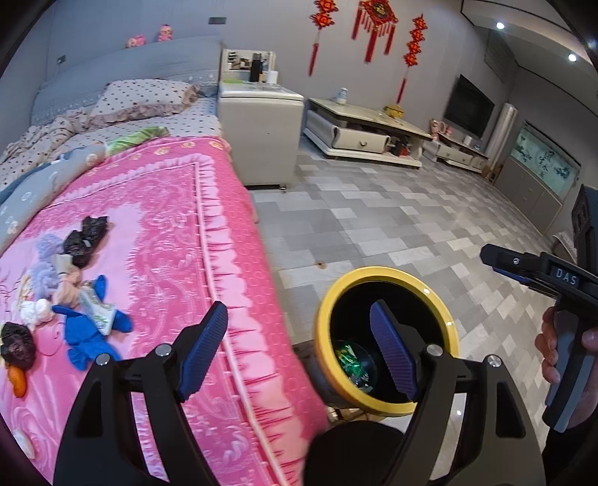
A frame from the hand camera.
Would you say point (253, 351) sits under 0.1 m away from the camera? True or false? -> False.
How far do you reckon point (259, 55) is from point (395, 112)? -> 1.710 m.
How far from the camera would you say point (361, 160) is? -> 2.107 m.
Say the depth of point (192, 111). -> 1.089 m.
